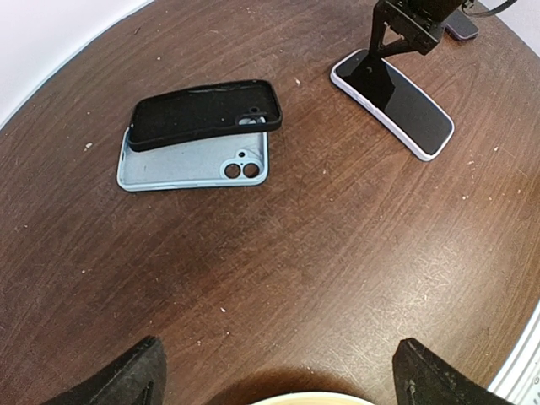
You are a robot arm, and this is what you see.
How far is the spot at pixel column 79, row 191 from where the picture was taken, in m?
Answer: 0.260
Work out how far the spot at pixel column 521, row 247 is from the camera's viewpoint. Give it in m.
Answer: 0.263
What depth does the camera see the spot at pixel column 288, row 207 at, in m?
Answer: 0.264
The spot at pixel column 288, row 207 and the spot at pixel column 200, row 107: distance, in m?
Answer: 0.135
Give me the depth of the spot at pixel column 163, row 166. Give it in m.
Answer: 0.264
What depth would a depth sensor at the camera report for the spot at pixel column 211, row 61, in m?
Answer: 0.303
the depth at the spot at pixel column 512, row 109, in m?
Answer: 0.313
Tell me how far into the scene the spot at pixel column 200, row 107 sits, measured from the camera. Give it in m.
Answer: 0.268
